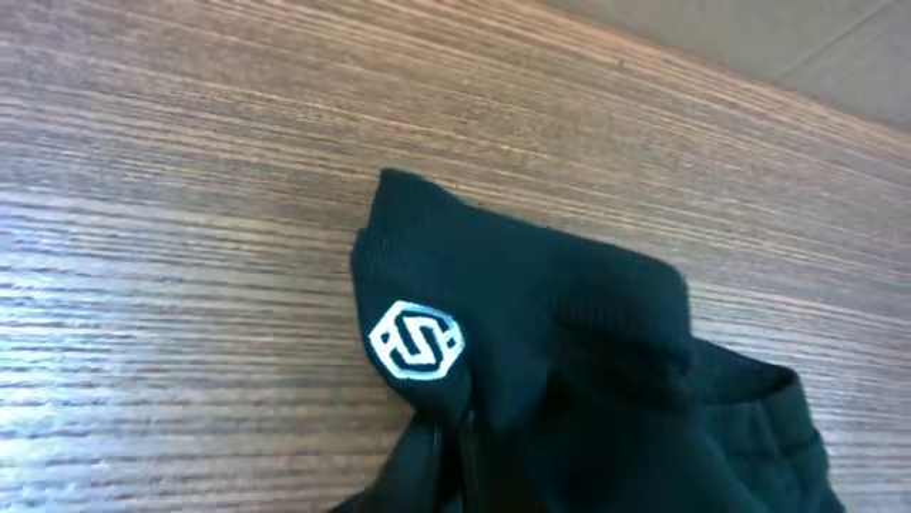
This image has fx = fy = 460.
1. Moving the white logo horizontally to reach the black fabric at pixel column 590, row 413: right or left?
right
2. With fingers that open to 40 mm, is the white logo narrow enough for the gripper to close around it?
yep
